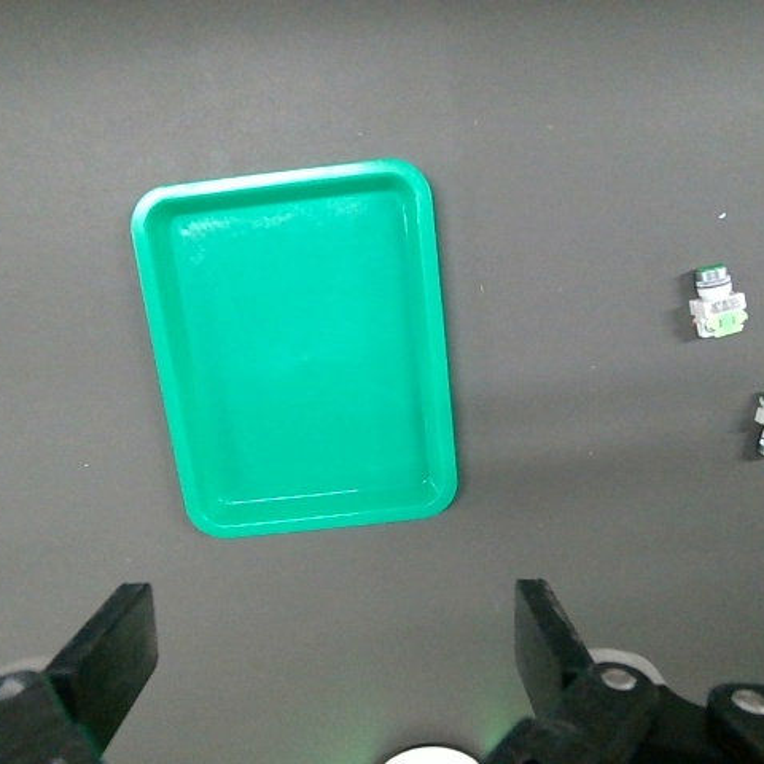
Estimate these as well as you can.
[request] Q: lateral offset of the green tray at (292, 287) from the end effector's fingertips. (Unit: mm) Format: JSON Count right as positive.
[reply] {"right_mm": -68}
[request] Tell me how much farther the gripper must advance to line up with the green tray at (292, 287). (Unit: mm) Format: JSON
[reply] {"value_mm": 423}
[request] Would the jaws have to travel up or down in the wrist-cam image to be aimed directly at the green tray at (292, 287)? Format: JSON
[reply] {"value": "up"}
